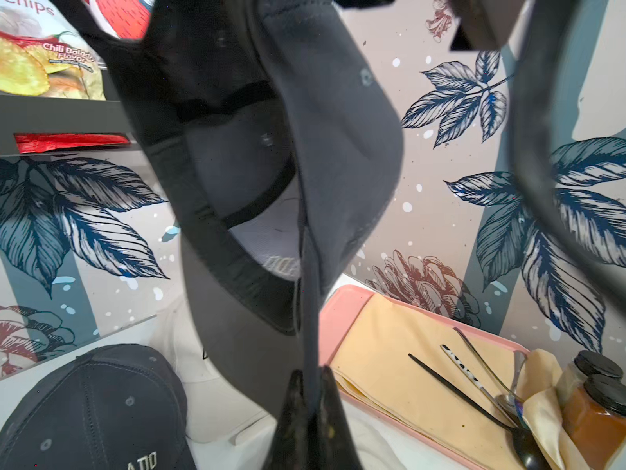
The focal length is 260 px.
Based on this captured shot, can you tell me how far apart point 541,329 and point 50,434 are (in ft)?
2.327

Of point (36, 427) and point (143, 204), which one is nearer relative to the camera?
point (36, 427)

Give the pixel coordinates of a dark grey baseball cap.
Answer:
(338, 143)

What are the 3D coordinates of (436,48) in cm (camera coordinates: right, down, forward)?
(23.9, -33.8, 51.2)

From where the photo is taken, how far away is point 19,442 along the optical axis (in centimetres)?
22.2

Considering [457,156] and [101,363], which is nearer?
[101,363]

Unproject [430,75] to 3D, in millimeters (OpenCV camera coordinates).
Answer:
(236, -299, 530)

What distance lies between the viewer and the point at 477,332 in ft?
1.769

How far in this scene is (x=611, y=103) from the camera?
38.1 centimetres

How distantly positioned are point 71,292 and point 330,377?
59.1 cm

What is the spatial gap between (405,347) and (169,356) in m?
0.403

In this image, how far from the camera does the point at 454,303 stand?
60.8 centimetres

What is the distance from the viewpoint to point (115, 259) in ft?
1.665

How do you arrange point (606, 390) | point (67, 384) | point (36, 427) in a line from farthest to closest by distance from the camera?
point (606, 390) > point (67, 384) > point (36, 427)

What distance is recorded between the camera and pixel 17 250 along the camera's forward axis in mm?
407

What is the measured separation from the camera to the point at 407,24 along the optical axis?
1.757 feet

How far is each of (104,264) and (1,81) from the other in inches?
12.93

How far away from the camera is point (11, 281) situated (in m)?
0.410
